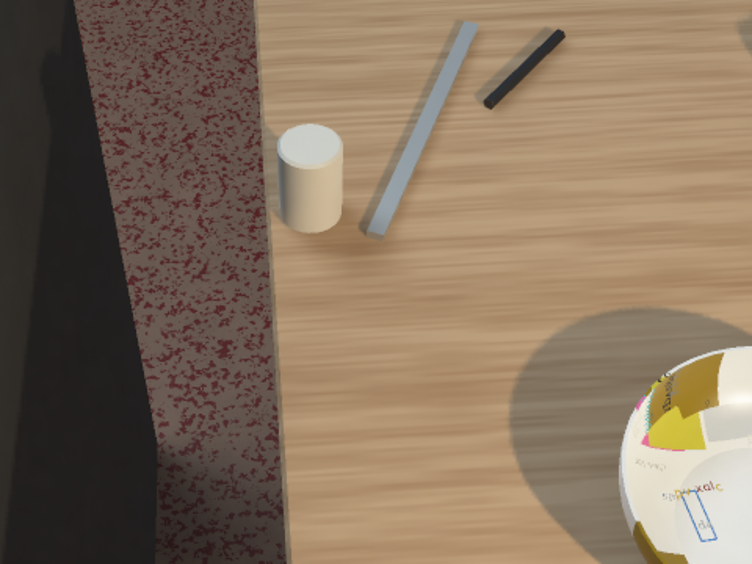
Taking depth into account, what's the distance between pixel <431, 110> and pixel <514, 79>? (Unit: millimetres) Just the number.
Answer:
51
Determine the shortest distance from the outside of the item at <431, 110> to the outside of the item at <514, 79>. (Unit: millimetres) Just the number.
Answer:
19
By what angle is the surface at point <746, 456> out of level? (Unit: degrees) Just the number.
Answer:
0
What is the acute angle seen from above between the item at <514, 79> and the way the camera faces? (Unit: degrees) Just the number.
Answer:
33
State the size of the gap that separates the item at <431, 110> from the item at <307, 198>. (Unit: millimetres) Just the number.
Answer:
16
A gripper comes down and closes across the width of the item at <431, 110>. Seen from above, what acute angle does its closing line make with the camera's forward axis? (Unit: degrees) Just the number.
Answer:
72
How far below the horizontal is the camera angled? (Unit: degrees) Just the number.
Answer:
49
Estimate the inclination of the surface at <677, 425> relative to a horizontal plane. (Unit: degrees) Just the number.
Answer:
40
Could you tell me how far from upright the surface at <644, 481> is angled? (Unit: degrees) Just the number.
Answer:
51
